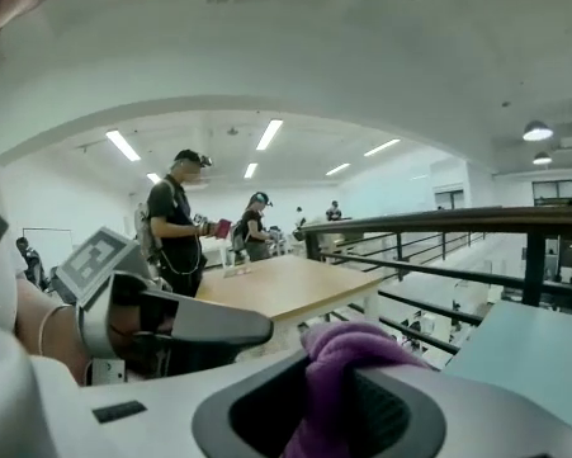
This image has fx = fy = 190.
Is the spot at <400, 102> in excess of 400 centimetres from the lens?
No
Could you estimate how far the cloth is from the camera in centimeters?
7 centimetres from the camera.
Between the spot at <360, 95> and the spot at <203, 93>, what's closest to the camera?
Going with the spot at <203, 93>.
